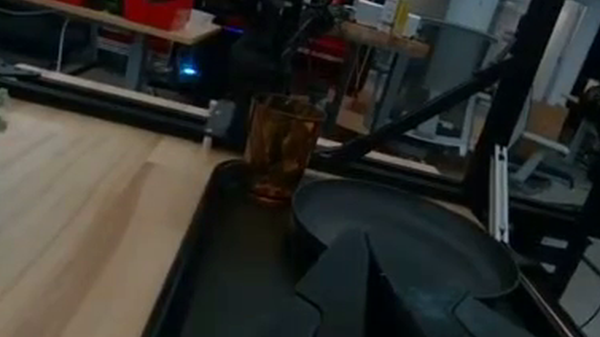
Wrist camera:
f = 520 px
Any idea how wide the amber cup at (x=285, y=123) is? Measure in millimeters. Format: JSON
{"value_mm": 75}
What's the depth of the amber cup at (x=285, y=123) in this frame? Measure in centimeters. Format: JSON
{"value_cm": 58.5}
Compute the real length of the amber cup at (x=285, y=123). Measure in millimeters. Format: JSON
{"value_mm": 131}
